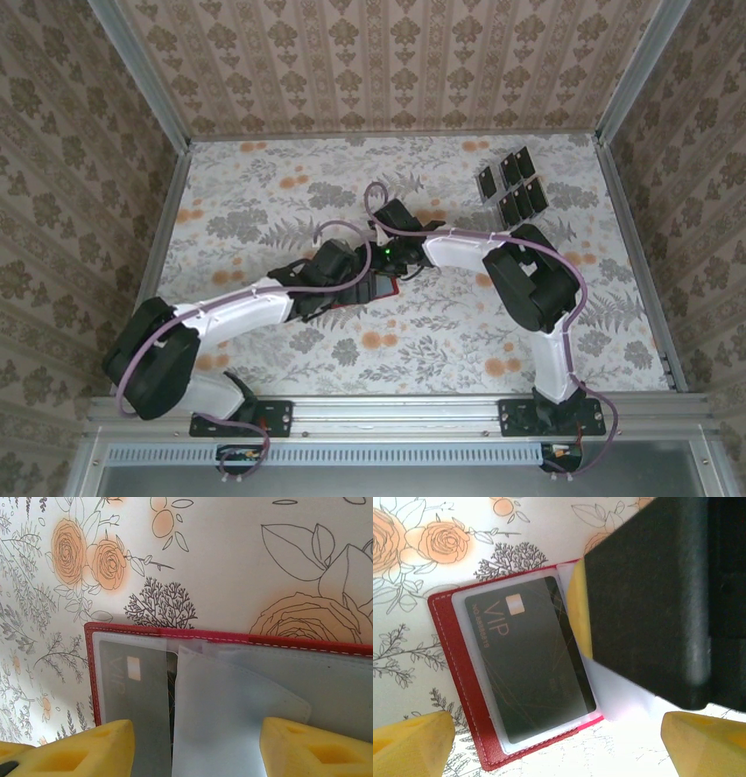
To center the holder located at 247,641 on the gripper's axis, what sideways and vertical motion is required in inches?
0.7 to the right and 1.1 up
Robot, how far forward along the gripper's pointing direction is the holder located at 247,641 from your fingertips in inches? Leave out the unit.
0.6
